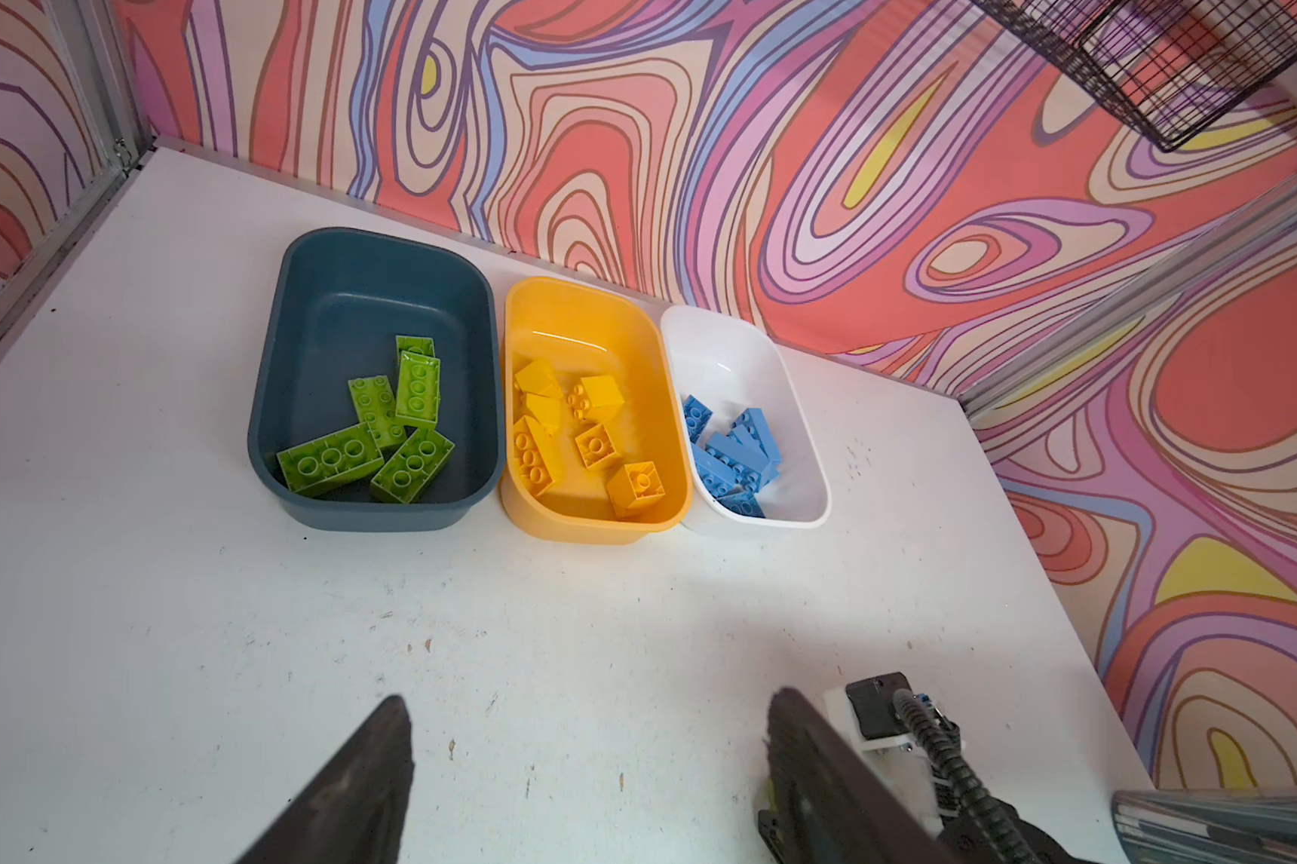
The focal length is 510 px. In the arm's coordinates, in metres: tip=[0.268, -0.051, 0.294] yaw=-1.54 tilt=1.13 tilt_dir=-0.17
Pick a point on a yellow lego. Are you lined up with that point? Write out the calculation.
Yellow lego: pixel (633, 488)
Where the gripper would land if it went straight down: (396, 803)
Offset right in the picture ≈ 0.149 m
Offset up in the picture ≈ 0.210 m
Picture right, in the arm's axes = (cos(yaw), sin(yaw)) = (cos(-1.54), sin(-1.54)) = (0.031, -1.000)
Picture up, in the arm's axes = (-sin(yaw), cos(yaw)) = (1.000, 0.031)
Move = offset right × picture right + offset up × picture up = 0.149 × (0.031, -1.000) + 0.210 × (1.000, 0.031) = (0.215, -0.142) m
Target = tip + move = (0.268, -0.051) + (0.215, -0.142) = (0.483, -0.193) m
Distance to move = √(0.215² + (-0.142)²) = 0.258 m
Lined up (within 0.02 m)? 0.258 ≥ 0.02, so no
